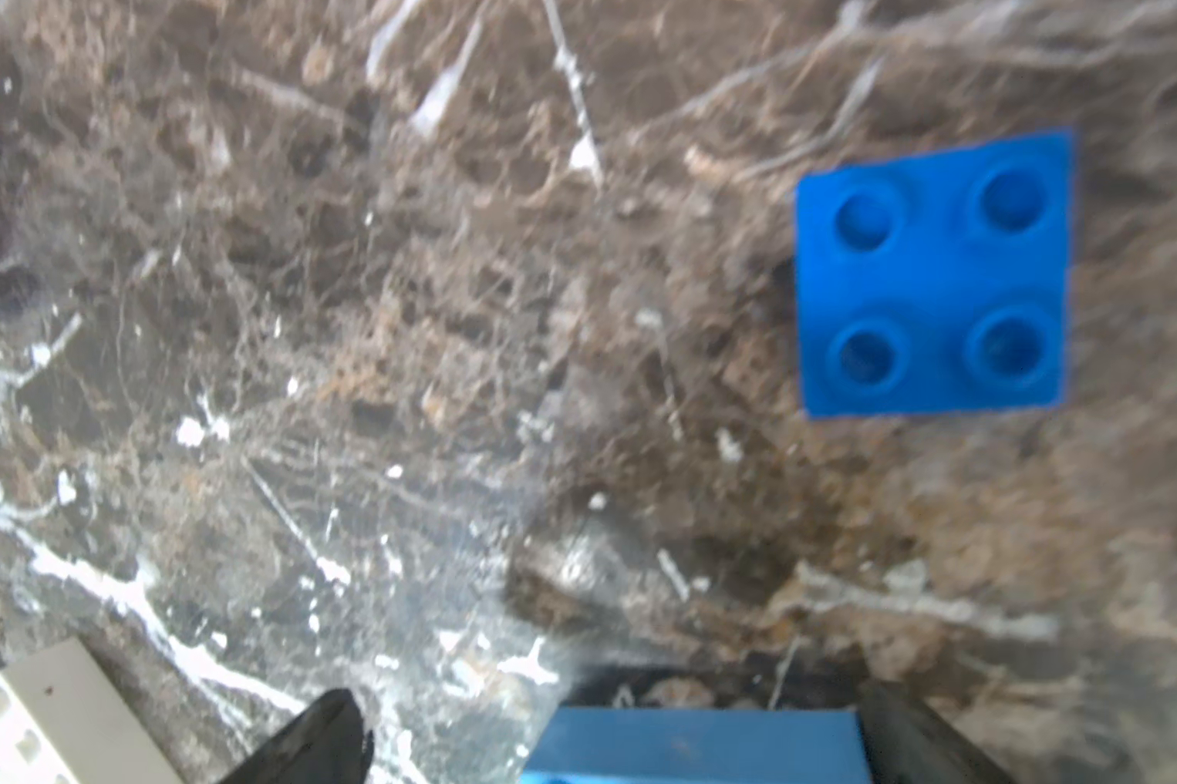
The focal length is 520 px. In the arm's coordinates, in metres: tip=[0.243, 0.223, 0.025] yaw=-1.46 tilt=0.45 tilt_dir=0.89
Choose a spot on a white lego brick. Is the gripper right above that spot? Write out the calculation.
White lego brick: pixel (78, 760)
Where the gripper would land: (641, 660)
Offset right in the image ≈ -0.171 m
Offset up in the image ≈ -0.055 m
Image right, in the arm's axes = (cos(yaw), sin(yaw)) = (cos(-1.46), sin(-1.46)) = (0.111, -0.994)
Image up, in the arm's axes = (-sin(yaw), cos(yaw)) = (0.994, 0.111)
Move = offset right × image right + offset up × image up = -0.171 × (0.111, -0.994) + (-0.055) × (0.994, 0.111) = (-0.074, 0.164) m
Target = tip + move = (0.243, 0.223) + (-0.074, 0.164) = (0.169, 0.387) m
Length of the move = √((-0.074)² + 0.164²) = 0.180 m
Lined up (within 0.02 m)? 0.180 ≥ 0.02, so no
